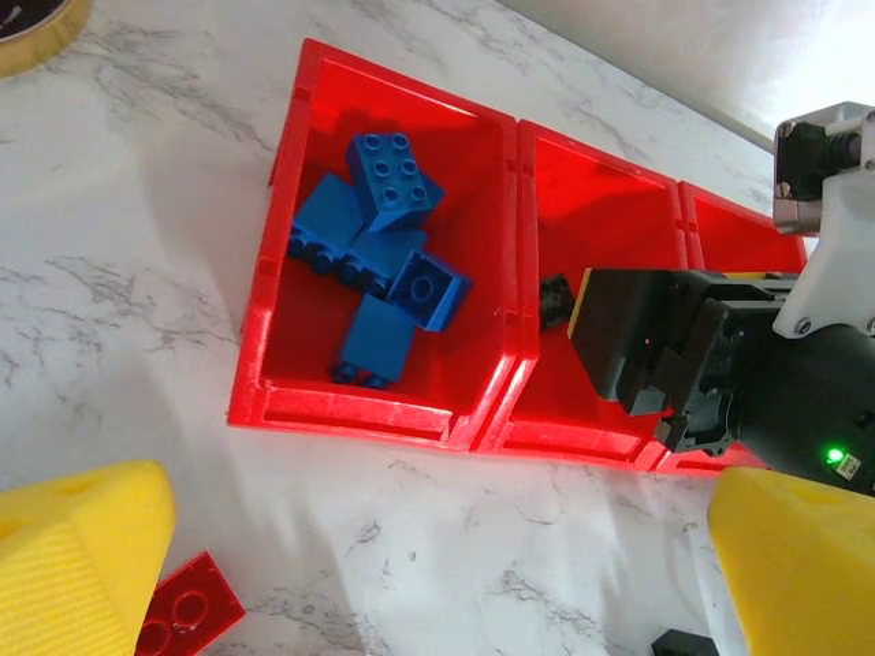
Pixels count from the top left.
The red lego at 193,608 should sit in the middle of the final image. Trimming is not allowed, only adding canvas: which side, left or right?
Left
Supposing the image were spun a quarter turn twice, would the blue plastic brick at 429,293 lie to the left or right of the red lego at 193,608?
Left
